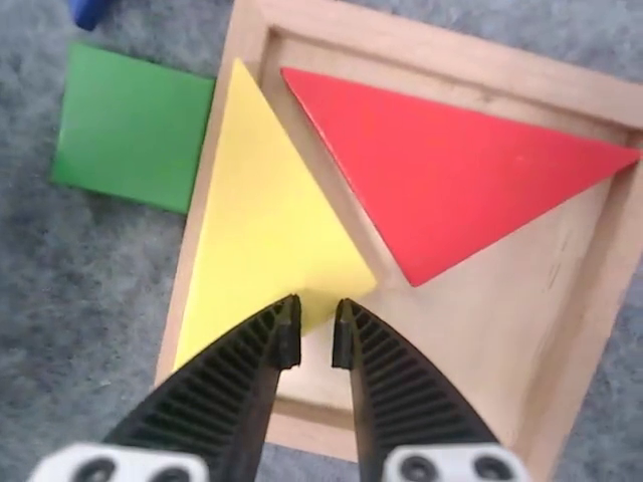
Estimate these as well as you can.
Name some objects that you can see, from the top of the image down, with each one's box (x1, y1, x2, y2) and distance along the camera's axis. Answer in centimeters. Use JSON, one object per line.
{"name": "wooden tray", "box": [157, 0, 643, 480], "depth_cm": 13.6}
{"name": "green square block", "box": [51, 43, 214, 213], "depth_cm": 11.6}
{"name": "yellow triangle", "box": [175, 60, 376, 370], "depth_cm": 12.0}
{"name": "red triangle", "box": [282, 68, 639, 286], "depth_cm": 12.1}

